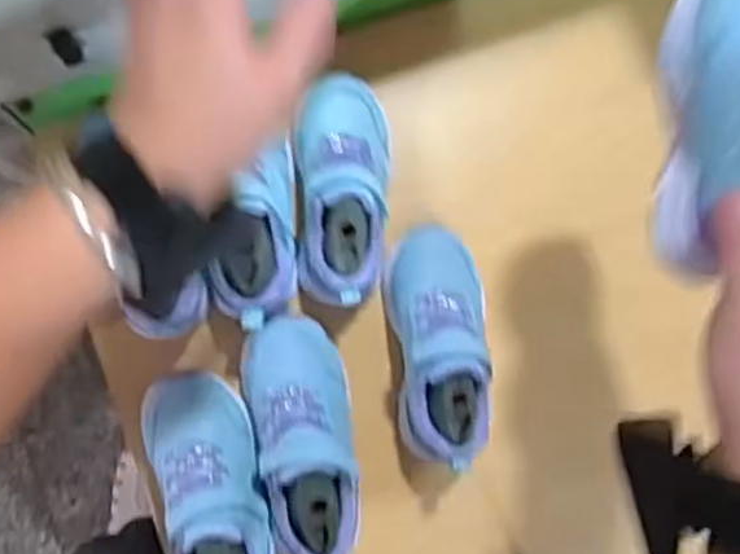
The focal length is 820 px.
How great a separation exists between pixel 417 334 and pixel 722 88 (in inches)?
9.95

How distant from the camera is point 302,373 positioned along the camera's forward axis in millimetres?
576

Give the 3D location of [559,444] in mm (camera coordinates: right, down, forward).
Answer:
(140, 122, 631)

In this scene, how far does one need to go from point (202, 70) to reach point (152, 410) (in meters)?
0.31

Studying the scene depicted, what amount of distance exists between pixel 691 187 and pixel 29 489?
1.20 m

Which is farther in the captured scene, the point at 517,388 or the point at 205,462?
the point at 517,388

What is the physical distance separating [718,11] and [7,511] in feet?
4.17

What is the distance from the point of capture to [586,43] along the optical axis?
24.72 inches

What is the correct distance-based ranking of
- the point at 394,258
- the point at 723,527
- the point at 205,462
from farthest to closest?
the point at 394,258
the point at 205,462
the point at 723,527

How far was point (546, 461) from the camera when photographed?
0.63 m

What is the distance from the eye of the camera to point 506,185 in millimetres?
642

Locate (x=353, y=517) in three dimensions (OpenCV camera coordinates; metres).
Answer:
(-0.012, 0.157, 0.564)

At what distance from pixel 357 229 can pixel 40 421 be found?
95.1cm

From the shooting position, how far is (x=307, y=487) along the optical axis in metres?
0.54

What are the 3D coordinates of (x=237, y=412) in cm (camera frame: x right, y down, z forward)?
(-9.1, 9.1, 57.0)

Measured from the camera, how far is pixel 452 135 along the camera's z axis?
0.65m

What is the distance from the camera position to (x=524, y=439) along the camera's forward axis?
0.63 m

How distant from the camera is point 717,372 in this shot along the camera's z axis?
399 millimetres

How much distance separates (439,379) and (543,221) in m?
0.16

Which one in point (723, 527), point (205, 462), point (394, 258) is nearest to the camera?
point (723, 527)

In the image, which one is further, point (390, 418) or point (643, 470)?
point (390, 418)

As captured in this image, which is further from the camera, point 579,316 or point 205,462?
point 579,316

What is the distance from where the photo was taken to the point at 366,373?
2.044 ft
